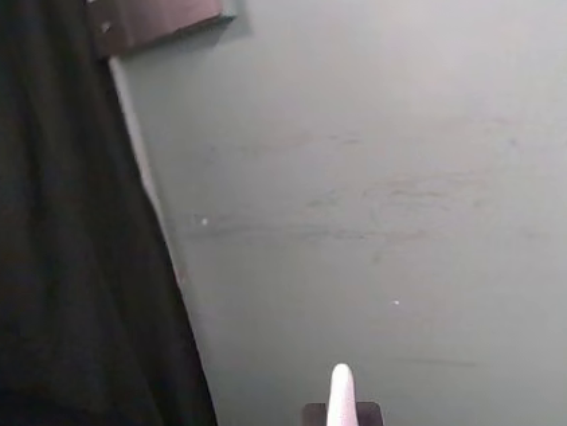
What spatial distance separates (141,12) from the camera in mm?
803

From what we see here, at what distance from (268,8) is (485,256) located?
44.6 cm

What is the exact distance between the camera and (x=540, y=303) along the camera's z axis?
649 mm

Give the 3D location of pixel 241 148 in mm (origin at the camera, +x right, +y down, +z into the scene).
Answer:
(-65, -100, 828)

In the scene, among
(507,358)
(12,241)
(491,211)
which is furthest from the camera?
(12,241)

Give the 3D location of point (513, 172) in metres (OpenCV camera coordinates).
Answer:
(0.277, -0.048, 0.624)

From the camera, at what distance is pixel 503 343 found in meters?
0.689

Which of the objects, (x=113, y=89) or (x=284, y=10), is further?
(x=113, y=89)

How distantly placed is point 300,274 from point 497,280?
299 mm

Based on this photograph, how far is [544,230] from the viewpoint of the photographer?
623 millimetres

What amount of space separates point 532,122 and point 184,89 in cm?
52.1

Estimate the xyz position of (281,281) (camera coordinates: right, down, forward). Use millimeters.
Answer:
(-3, 111, 859)

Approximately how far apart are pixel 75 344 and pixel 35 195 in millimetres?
263

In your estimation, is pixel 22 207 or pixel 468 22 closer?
pixel 468 22

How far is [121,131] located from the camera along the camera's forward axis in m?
0.908

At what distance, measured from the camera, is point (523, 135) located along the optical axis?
1.994ft

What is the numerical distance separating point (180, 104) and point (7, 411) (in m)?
0.526

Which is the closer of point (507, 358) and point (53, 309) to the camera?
point (507, 358)

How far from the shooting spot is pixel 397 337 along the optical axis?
77.4 centimetres

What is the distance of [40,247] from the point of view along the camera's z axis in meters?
0.877

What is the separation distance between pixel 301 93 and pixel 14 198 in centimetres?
48.4

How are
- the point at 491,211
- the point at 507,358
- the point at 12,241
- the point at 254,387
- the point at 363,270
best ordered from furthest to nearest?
the point at 254,387
the point at 12,241
the point at 363,270
the point at 507,358
the point at 491,211

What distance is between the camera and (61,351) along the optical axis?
35.64 inches
